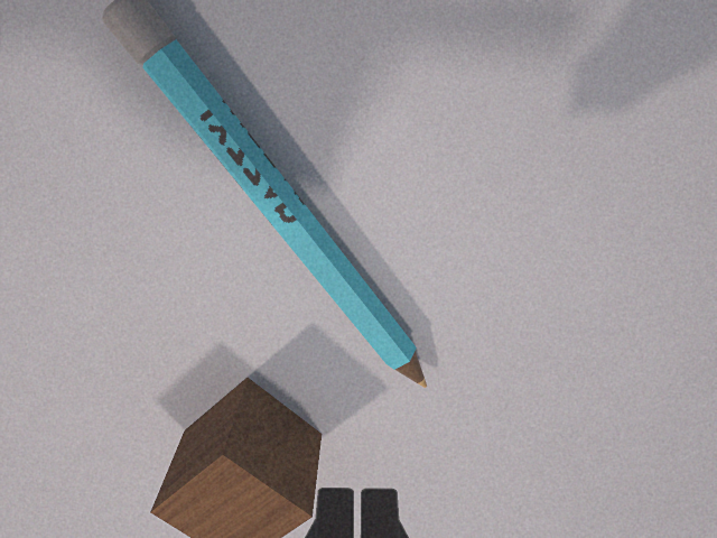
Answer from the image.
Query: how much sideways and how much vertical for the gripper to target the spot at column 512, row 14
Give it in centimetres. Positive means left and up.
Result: (-3.3, 6.8)
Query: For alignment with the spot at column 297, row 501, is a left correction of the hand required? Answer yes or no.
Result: yes
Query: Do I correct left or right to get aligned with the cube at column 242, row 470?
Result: left
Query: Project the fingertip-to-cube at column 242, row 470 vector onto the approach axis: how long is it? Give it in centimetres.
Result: 4.2
